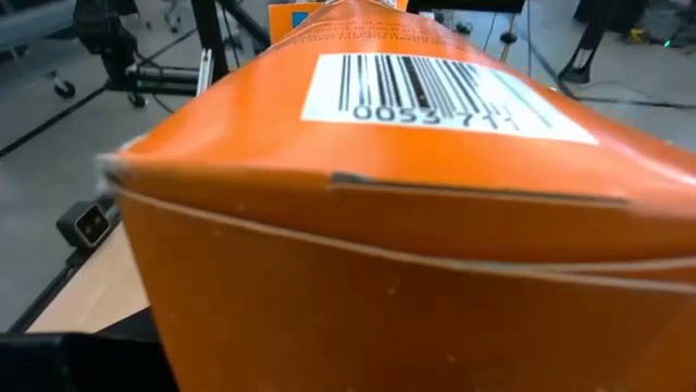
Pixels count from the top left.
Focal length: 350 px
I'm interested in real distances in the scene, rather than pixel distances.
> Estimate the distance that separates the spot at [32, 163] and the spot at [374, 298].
~8.7 ft
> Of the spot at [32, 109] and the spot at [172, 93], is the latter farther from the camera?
No.
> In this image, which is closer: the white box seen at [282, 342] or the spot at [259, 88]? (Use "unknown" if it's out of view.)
unknown
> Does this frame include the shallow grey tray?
No.
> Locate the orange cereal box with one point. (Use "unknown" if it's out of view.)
[413, 218]
